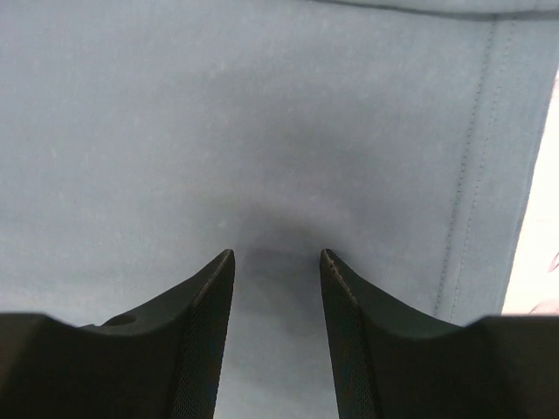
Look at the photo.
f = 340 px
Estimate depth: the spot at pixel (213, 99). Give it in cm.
about 15.0 centimeters
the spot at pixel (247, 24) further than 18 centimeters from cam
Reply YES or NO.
NO
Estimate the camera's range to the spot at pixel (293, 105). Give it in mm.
about 144 millimeters
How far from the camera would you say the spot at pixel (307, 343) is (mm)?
about 162 millimeters
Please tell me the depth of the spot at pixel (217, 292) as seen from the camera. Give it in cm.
about 10.8 centimeters
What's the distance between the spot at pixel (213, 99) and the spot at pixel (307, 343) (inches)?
about 4.7 inches
